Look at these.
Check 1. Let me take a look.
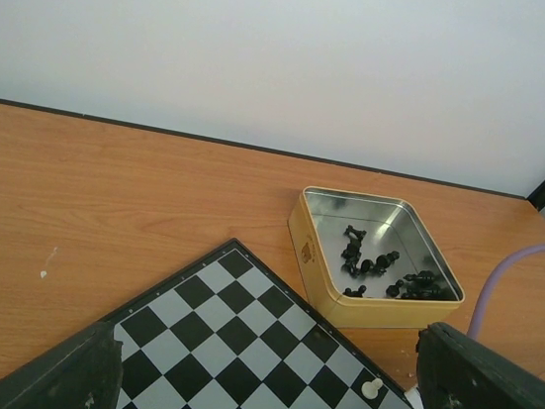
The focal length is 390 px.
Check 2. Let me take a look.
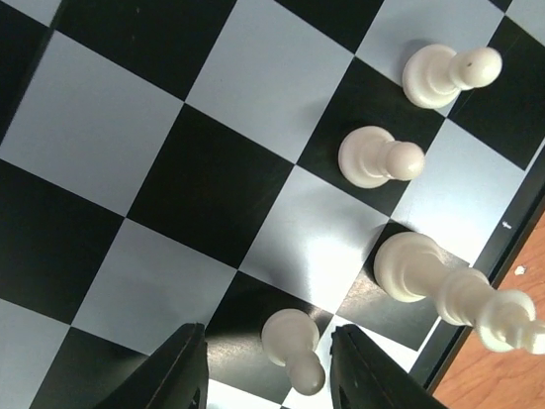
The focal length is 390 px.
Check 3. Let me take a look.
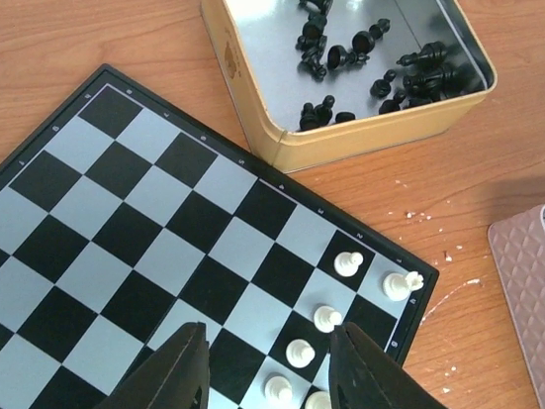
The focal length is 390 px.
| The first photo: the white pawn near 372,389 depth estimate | 0.376 m. |
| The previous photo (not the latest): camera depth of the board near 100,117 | 0.089 m. |
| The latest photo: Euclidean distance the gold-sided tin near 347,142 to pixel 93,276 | 0.187 m. |
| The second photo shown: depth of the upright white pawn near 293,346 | 0.097 m. |
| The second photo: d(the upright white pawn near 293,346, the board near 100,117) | 0.072 m. |
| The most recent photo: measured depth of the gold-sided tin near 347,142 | 0.272 m. |
